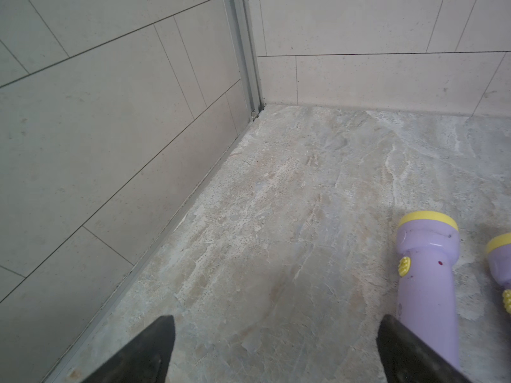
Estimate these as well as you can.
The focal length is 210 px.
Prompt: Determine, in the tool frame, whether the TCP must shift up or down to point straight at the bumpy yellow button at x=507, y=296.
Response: down

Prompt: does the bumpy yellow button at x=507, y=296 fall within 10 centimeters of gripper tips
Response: no

